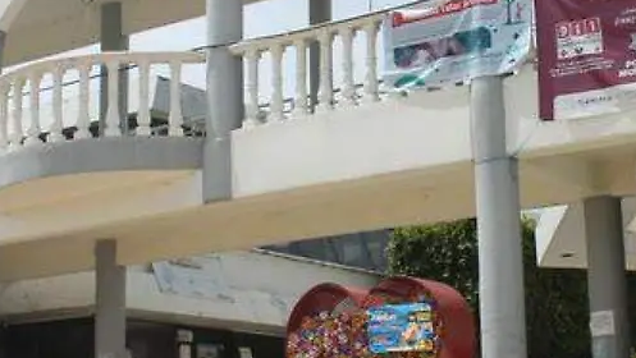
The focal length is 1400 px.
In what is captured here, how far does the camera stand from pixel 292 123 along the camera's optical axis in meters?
12.8

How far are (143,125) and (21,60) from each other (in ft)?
22.1

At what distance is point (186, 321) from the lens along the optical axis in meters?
20.9

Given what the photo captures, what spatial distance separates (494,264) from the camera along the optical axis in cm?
1129

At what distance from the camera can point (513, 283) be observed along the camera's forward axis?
1124 centimetres

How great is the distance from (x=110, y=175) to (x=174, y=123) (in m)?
0.78

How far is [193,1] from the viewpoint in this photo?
17486mm

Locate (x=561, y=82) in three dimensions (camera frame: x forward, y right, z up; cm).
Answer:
(1128, 197, 78)

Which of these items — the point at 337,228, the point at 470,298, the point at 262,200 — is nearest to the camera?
the point at 262,200

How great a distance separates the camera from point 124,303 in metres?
17.5

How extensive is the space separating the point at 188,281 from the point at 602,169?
345 inches

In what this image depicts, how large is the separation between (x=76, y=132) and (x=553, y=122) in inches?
195

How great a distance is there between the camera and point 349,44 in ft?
41.6

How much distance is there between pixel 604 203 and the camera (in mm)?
13406

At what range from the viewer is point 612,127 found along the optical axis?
11.0 meters

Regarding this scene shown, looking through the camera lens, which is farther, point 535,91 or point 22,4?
point 22,4

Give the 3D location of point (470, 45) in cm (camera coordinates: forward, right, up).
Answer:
(1175, 128, 113)

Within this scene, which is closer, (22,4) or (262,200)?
(262,200)

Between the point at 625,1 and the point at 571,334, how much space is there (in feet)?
55.9

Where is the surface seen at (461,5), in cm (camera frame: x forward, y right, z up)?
(1188, 122, 148)

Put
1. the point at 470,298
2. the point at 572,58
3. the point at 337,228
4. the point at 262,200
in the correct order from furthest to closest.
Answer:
the point at 470,298, the point at 337,228, the point at 262,200, the point at 572,58

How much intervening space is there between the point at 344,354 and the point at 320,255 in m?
16.6
